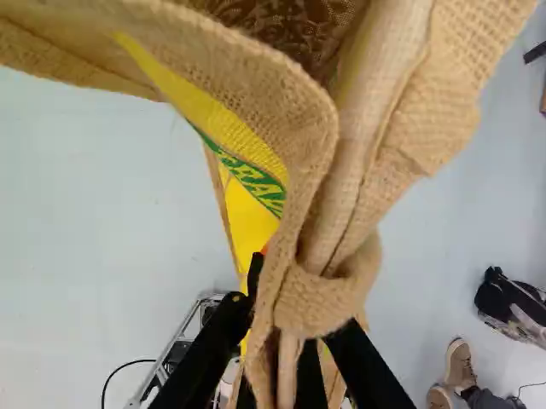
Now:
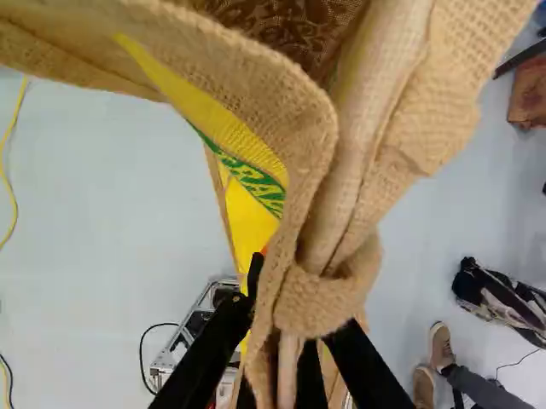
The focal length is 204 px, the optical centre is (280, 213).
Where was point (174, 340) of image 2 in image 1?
[147, 385]
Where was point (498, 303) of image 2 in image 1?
[532, 323]
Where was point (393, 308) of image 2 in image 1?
[408, 325]
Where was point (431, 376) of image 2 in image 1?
[447, 396]
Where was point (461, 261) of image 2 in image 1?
[486, 271]
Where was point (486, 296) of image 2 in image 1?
[517, 314]
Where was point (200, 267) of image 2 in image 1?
[189, 279]
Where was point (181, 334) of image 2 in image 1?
[156, 376]
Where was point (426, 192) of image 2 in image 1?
[449, 194]
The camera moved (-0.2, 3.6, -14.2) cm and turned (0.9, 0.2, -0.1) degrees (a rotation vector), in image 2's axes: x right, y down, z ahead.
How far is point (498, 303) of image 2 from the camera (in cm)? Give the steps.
In image 1: (532, 323)
Lens distortion: too large to triangulate
Depth ≈ 91.7 cm
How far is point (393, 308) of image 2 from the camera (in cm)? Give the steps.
In image 1: (408, 325)
Lens distortion: small
Corrected for the turn = (408, 325) rotated by (-0.9, -0.2, 0.1) degrees = (408, 329)
Parallax in y = 329 - 308 = 21 px
Pixels from centre = 329 - 213 = 116 px
Depth = (focal length * move down - pixels from centre * move ahead) / parallax = (204 * 3.6 - 116 * (-14.2)) / 21 = (734.4 - (-1647.2)) / 21 = 2381.6 / 21 = 113.4 cm
